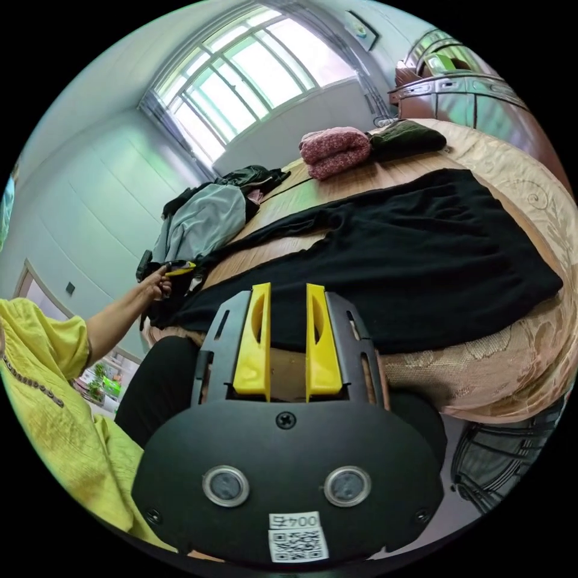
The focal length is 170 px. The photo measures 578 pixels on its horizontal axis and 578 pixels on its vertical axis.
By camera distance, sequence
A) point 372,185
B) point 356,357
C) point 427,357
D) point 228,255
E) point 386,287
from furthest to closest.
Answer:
point 228,255 > point 372,185 > point 386,287 > point 427,357 > point 356,357

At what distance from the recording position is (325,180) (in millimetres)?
580

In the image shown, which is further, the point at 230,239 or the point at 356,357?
the point at 230,239

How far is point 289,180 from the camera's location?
0.855 metres

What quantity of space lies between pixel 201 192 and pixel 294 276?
3.073 feet

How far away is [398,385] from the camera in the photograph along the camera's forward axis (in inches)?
5.35

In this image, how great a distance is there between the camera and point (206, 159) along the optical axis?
197.0 cm

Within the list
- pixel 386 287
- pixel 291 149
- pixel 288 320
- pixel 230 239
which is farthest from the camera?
pixel 291 149

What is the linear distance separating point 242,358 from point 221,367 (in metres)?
0.010

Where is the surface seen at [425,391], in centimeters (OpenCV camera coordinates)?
(14.2, 10.2, 12.0)

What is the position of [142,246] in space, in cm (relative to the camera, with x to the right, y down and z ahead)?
(-178.5, -56.5, 154.2)

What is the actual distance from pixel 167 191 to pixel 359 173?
255.1cm

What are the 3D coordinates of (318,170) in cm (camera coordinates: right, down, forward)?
(12.1, -49.1, 56.1)

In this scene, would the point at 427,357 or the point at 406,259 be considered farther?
the point at 406,259

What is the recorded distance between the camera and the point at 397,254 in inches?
8.18

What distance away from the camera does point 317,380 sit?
2.44 inches

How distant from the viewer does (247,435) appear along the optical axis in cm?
4.0

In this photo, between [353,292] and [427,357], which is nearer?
[427,357]

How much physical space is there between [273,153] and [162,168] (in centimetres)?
165.6

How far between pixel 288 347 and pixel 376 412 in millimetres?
184

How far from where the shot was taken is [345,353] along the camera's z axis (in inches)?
2.81

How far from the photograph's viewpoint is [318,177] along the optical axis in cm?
58.4

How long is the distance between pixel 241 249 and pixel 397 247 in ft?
1.597
